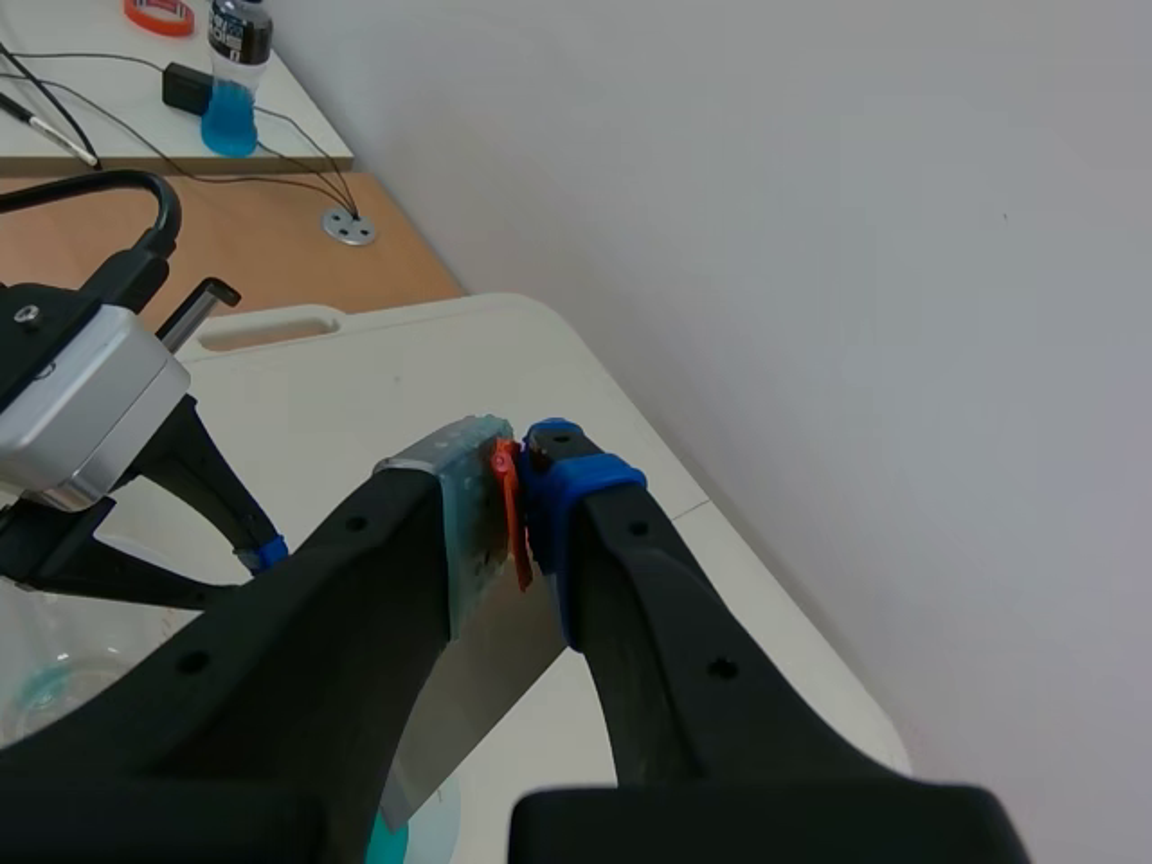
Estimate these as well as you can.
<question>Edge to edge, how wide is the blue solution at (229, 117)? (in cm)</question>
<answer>The blue solution at (229, 117): about 6.0 cm.</answer>
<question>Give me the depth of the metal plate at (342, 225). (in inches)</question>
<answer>That's 37.1 in.</answer>
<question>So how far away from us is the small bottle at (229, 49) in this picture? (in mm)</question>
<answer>I'd estimate 821 mm.</answer>
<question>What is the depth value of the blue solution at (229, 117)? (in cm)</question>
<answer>Looks like 89.8 cm.</answer>
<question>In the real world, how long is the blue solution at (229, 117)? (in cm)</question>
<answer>Roughly 8.9 cm.</answer>
